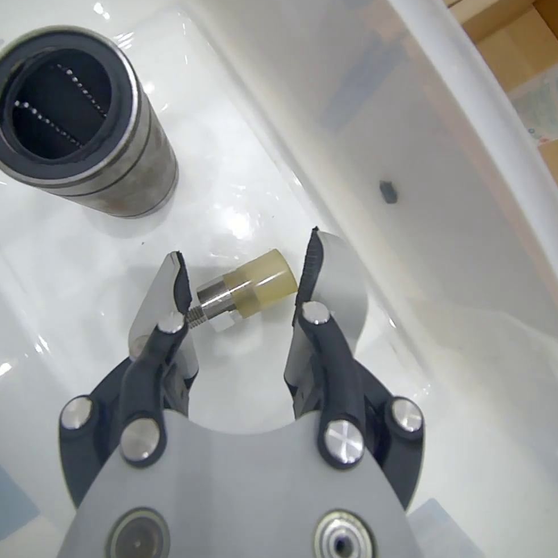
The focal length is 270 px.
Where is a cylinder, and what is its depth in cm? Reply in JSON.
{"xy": [65, 117], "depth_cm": 10.5}
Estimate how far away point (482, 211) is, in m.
0.076
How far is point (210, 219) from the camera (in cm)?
15.1
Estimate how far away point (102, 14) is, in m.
0.145
